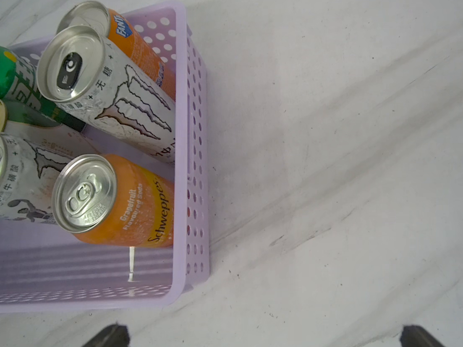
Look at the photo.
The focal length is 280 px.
Q1. How much approach distance remains between the fingertips and the slim can located at x=88, y=77?
A) 2.4 inches
B) 5.1 inches
C) 11.1 inches
A1. B

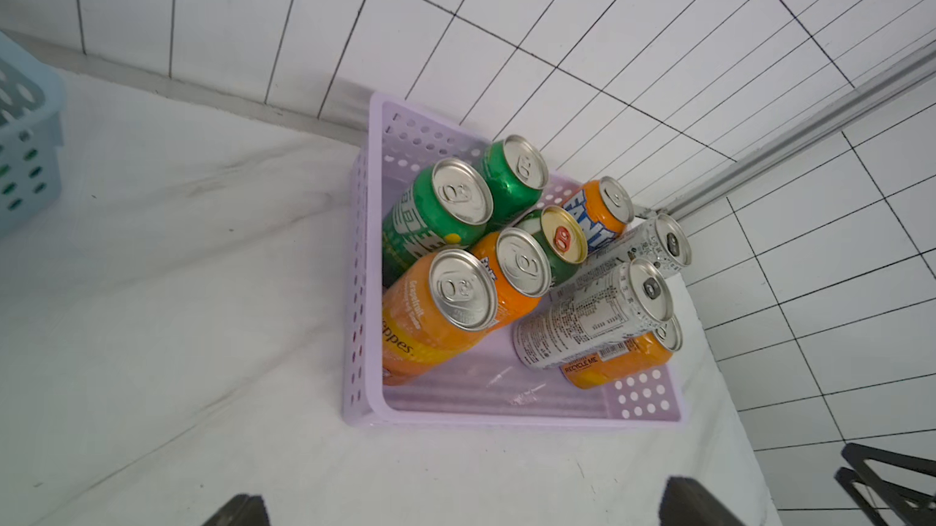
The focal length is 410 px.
Q2. How much approach distance remains between the fingertips and the basket located at x=483, y=388?
A) 4.3 inches
B) 2.0 inches
C) 9.3 inches
D) 0.9 inches
A2. C

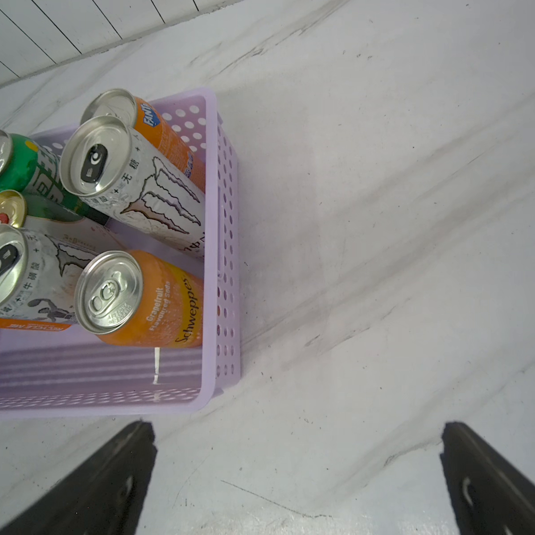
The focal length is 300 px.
Q3. How much approach distance remains between the fingertips and the orange can located at x=137, y=298?
A) 4.1 inches
B) 6.1 inches
C) 9.1 inches
A3. A

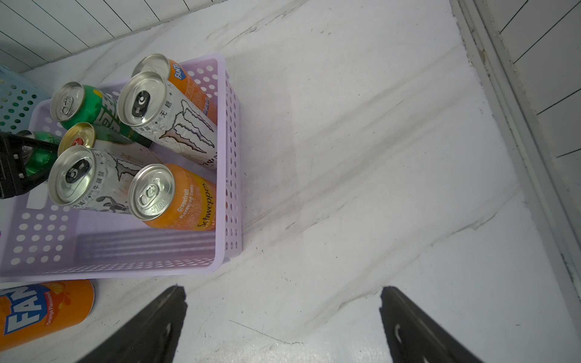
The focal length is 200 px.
Q4. How much approach distance remains between the fingertips and the slim can located at x=156, y=109?
A) 2.3 inches
B) 3.4 inches
C) 1.5 inches
D) 5.1 inches
A4. D

